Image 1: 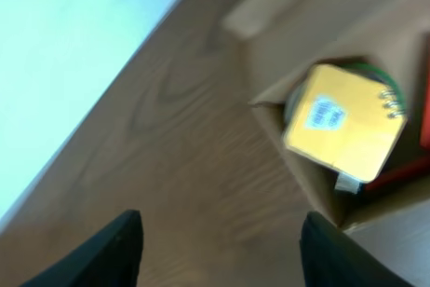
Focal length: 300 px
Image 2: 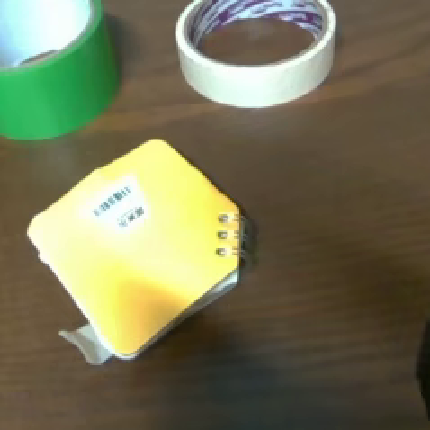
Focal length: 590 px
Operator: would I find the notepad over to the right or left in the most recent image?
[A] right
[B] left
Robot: B
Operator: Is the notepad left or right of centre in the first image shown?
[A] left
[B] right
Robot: B
